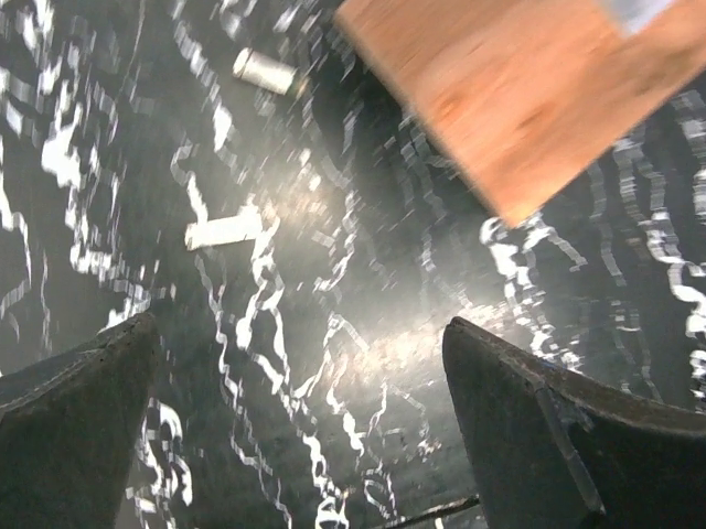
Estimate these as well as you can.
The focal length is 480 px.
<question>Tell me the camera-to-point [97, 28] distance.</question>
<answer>about 13.8 in</answer>
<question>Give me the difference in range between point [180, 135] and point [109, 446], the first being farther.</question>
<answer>about 10.0 in</answer>
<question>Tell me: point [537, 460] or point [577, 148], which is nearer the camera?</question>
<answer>point [537, 460]</answer>
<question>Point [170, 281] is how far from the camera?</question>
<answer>about 14.1 in</answer>
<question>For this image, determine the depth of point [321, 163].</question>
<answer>about 14.9 in</answer>
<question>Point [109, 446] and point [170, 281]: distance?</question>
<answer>about 10.5 in</answer>
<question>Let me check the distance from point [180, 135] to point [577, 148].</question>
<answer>about 12.4 in</answer>
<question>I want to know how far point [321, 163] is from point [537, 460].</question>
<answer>about 12.4 in</answer>
